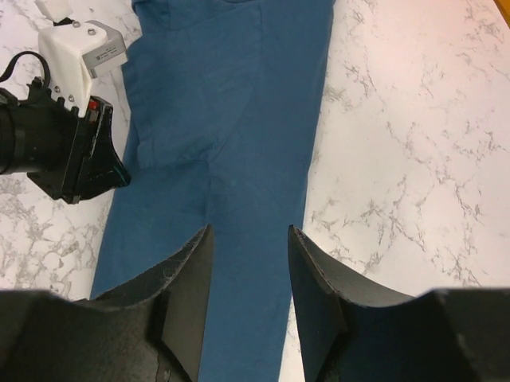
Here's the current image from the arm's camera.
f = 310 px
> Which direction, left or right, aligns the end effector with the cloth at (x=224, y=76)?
left
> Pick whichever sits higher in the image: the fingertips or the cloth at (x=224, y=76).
the cloth at (x=224, y=76)
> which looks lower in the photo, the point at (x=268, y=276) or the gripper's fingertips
the point at (x=268, y=276)
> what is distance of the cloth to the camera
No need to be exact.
41 cm
